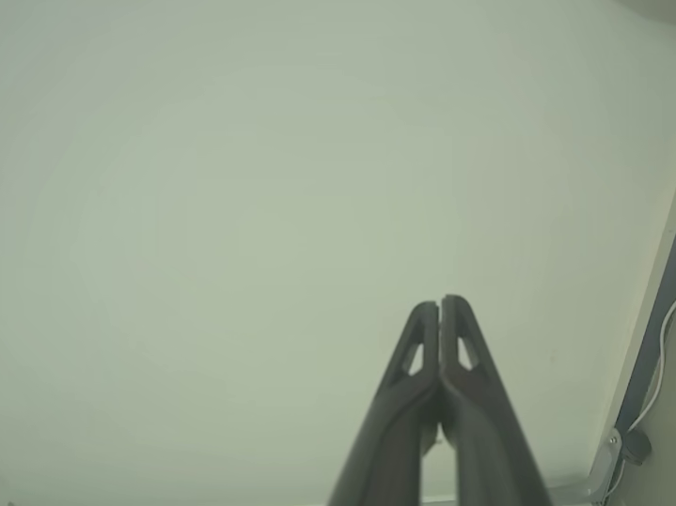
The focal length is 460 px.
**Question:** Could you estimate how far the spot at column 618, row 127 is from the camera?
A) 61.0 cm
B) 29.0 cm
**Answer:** A

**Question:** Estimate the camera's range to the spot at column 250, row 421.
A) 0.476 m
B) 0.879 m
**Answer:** B

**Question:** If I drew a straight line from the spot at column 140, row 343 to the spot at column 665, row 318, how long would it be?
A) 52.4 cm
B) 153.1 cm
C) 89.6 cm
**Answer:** C

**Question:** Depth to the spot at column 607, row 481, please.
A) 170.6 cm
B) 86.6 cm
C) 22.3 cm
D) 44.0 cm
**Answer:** B

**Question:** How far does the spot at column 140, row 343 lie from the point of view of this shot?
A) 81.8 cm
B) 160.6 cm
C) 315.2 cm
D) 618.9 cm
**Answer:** A

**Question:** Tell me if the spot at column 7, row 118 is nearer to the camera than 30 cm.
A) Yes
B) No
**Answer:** B

